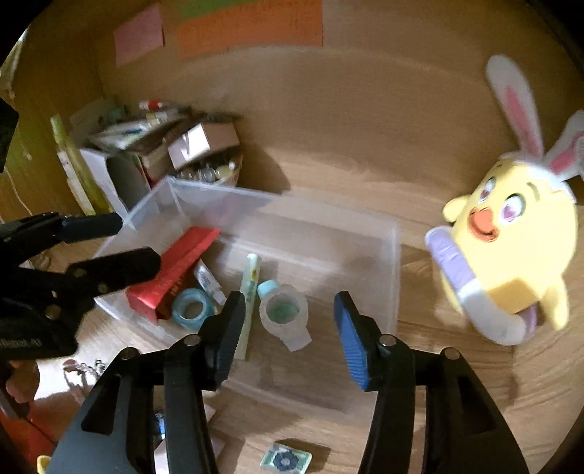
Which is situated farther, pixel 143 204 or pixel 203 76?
pixel 203 76

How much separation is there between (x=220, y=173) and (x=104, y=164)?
0.510ft

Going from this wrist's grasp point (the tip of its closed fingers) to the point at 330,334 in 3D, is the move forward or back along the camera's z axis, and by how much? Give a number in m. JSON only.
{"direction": "forward", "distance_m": 0.063}

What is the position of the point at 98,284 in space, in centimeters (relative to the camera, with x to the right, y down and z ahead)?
(-8.4, 1.9, 7.2)

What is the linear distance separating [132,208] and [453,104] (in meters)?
0.426

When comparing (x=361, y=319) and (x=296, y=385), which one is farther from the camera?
(x=296, y=385)

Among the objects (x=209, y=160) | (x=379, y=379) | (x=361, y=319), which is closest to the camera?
(x=379, y=379)

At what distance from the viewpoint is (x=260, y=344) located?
0.187m

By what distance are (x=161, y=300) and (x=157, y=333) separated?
43mm

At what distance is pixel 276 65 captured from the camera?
0.667ft

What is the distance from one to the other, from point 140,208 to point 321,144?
0.226 metres

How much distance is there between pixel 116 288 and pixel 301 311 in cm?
12.8

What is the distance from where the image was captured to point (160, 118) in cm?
23.3

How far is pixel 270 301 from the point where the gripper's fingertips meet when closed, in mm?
45

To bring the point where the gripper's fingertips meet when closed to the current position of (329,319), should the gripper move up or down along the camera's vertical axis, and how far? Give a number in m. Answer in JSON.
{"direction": "down", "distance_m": 0.037}

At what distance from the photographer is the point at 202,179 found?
26.3 centimetres

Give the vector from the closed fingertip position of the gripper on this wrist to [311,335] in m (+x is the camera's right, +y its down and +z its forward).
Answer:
(0.020, 0.048, 0.063)

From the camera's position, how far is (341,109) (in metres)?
0.220

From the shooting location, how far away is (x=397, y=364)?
2.42 inches

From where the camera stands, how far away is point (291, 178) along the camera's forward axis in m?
0.316

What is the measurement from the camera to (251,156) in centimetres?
31.3

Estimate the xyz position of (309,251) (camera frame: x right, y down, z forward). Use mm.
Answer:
(23, 10, 242)

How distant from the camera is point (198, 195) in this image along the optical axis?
0.234 meters

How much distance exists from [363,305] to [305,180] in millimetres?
188

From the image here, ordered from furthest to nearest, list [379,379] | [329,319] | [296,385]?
[329,319], [296,385], [379,379]

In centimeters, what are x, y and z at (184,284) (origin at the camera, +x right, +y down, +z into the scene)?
(-10.3, 4.2, 20.5)

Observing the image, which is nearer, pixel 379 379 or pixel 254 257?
pixel 379 379
